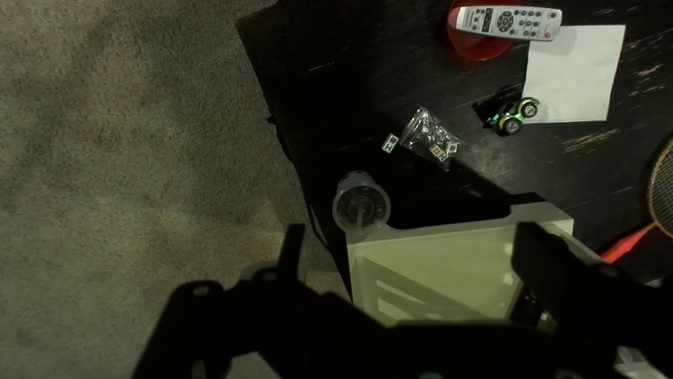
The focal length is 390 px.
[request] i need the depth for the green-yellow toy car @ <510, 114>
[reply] 0.668 metres.
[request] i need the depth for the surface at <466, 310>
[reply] 0.769 metres.
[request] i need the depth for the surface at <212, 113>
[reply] 1.117 metres.
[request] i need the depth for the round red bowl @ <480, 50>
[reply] 0.655 metres.
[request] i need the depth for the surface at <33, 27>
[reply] 1.010 metres.
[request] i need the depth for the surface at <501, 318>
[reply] 0.778 metres.
